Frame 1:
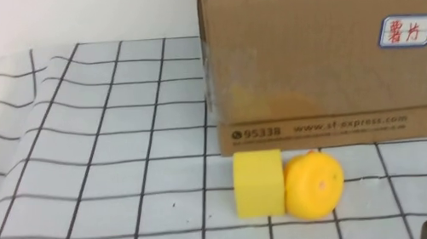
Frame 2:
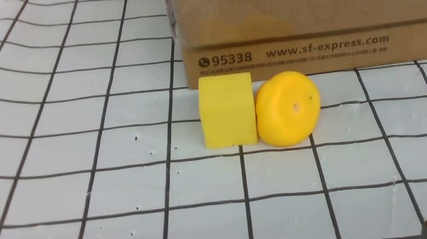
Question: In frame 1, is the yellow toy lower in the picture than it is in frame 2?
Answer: yes

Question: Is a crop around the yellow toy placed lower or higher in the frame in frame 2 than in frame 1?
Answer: higher

